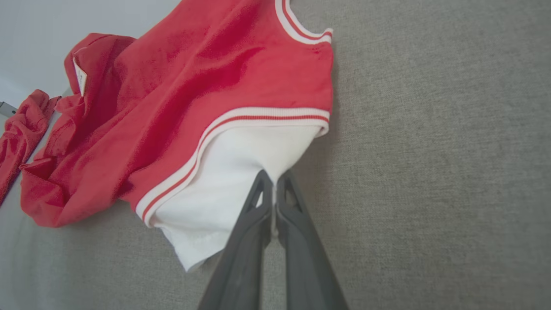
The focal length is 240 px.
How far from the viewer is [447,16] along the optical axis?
0.156m

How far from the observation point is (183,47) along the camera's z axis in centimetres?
25.8

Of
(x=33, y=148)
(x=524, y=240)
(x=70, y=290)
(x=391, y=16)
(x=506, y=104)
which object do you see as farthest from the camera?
(x=33, y=148)

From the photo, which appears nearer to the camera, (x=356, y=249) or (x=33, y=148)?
(x=356, y=249)

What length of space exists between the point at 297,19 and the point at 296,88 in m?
0.105

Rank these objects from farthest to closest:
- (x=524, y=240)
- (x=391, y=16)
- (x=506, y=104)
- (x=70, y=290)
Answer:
(x=70, y=290) → (x=391, y=16) → (x=506, y=104) → (x=524, y=240)

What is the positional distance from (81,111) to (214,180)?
209mm

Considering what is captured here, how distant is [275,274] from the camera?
4.99 inches

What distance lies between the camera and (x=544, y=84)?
11.2cm

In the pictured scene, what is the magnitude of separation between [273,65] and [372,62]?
0.246 feet

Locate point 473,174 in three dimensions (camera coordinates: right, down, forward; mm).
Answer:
(93, 9, 109)

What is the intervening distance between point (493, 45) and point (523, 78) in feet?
0.091

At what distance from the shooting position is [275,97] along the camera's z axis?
0.532 feet

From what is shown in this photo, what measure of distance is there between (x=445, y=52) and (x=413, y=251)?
0.391ft

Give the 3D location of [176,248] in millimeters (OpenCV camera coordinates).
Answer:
(-64, 61, 156)

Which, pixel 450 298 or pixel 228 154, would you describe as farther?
pixel 228 154

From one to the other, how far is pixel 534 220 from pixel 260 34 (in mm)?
226

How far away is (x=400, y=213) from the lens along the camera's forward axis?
11.6cm

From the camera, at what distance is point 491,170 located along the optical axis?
10.6 cm

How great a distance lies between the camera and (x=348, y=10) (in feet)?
0.665

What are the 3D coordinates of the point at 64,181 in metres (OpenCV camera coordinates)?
(-0.219, 0.028, 0.252)

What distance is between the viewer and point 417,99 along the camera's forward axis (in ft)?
0.451

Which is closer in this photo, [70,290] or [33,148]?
[70,290]
